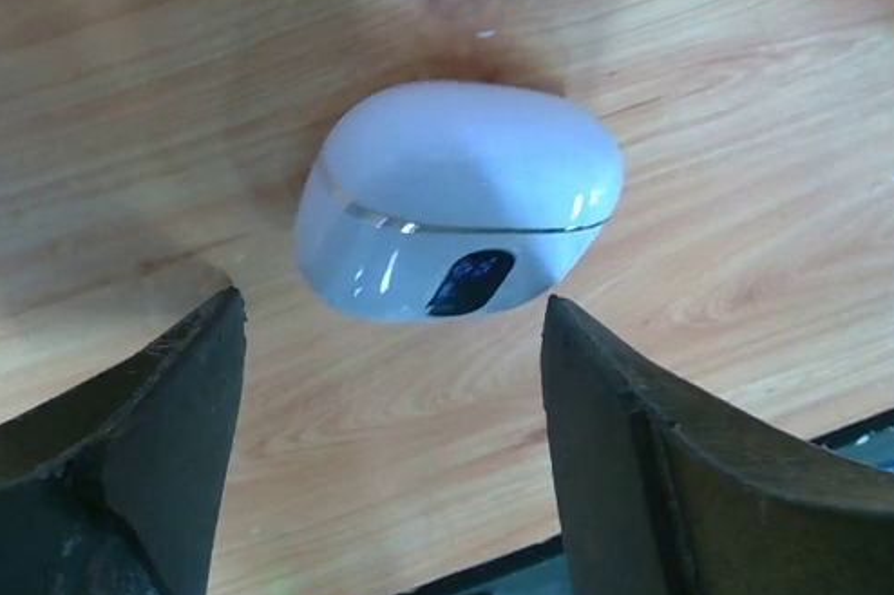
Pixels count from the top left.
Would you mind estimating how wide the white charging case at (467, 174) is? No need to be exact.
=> Just about 0.05 meters.
